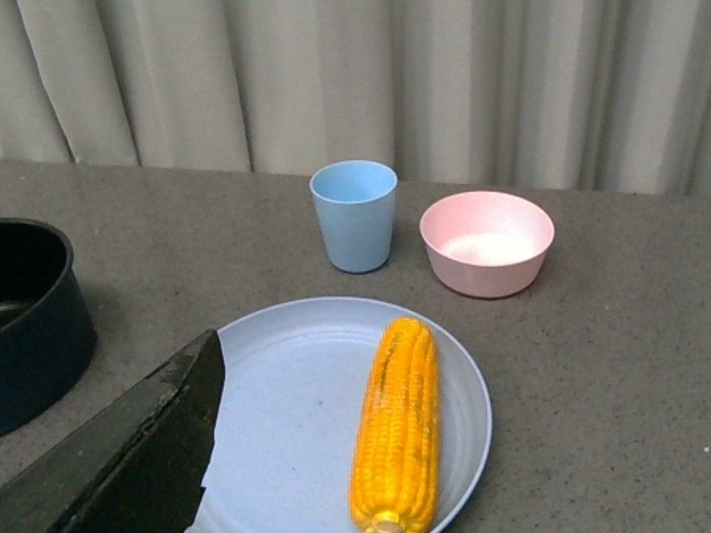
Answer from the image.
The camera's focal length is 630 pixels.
What advance is still needed to bring the fingertips level with the corn?
(A) 51.1 inches (B) 24.6 inches (C) 5.7 inches (D) 11.8 inches
Answer:
C
Does the robot need to move its hand up or down, as its camera sees things, to point at the plate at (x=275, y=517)?
(A) up (B) down
Answer:
B
Where does the plate sit laterally compared with the fingertips?
(A) left by 3.6 inches (B) right by 3.6 inches
Answer:
A
From the fingertips, how far forward (along the gripper axis) is the plate?
(A) 3.6 inches (B) 5.8 inches
Answer:
B
what correction lines the end effector up with the corn? horizontal and vertical
(A) right by 0.8 inches, then down by 9.0 inches (B) right by 0.8 inches, then up by 9.0 inches (C) left by 0.8 inches, then up by 9.0 inches (D) left by 0.8 inches, then down by 9.0 inches
Answer:
D
